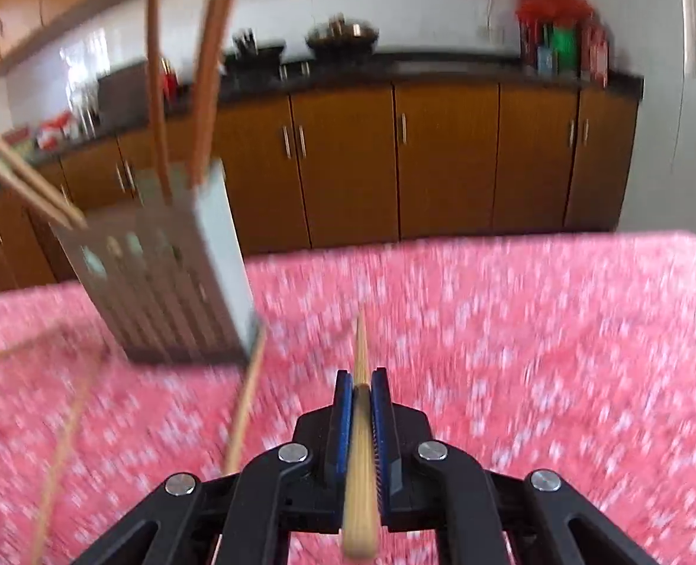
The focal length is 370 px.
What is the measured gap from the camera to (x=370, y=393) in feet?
0.358

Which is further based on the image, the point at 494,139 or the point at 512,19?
the point at 512,19

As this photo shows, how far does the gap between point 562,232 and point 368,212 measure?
0.925 m

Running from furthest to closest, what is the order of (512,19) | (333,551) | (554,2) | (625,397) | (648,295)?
(512,19) → (554,2) → (648,295) → (625,397) → (333,551)

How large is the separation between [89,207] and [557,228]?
2153 millimetres

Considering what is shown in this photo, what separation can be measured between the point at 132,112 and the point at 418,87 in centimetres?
144.1

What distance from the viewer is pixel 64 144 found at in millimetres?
1304

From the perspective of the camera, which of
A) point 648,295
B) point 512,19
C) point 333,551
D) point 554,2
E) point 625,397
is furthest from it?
point 512,19

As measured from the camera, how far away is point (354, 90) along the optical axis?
3.794ft

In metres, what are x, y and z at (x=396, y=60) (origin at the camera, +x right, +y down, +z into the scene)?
(0.226, -1.088, 1.542)

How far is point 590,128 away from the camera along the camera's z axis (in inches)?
46.84

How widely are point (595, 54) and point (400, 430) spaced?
178.5 cm

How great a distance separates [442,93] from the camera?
45.55 inches

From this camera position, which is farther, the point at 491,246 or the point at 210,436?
the point at 491,246

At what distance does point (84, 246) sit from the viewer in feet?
0.661

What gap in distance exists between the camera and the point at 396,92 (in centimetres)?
116.0

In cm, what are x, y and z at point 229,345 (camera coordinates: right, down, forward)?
(-8.8, 4.6, 25.8)

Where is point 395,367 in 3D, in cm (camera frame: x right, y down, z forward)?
(3.4, 6.0, 25.4)

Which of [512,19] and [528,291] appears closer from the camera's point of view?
[528,291]

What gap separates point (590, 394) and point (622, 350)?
64 mm

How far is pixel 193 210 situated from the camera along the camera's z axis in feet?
0.622

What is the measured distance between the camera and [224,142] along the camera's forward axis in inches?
48.83

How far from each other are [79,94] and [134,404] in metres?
2.101
